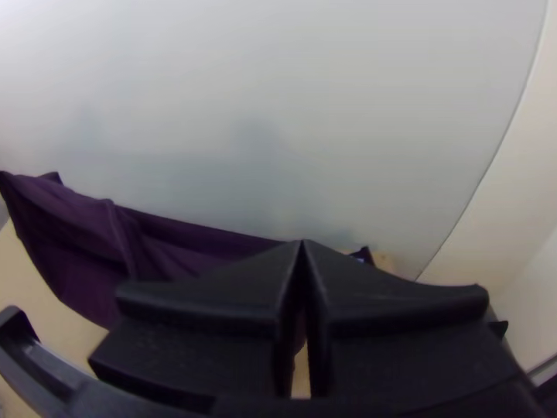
The point at (x=462, y=35) to the point at (x=497, y=39), how far? [centimetres] Digits only. 11.5
The point at (x=237, y=185) is how far from the camera? [centimetres] Digits only. 62.8
Depth estimate for the point at (x=237, y=180), please. [centimetres] Digits only. 62.0
what is distance of the point at (x=462, y=35) to the camera
[centimetres] Digits only. 36.7
Compare the point at (x=401, y=263) with the point at (x=497, y=39): which one is closer to the camera? point at (x=497, y=39)
Please report the distance between the lens and the point at (x=300, y=227). [centimetres] Digits only. 72.4
From where this photo was taken, how far away is the point at (x=281, y=187)? [centimetres] Digits only. 63.6
how far between the point at (x=300, y=227) and the point at (x=401, y=263)
[centimetres] Digits only. 44.3
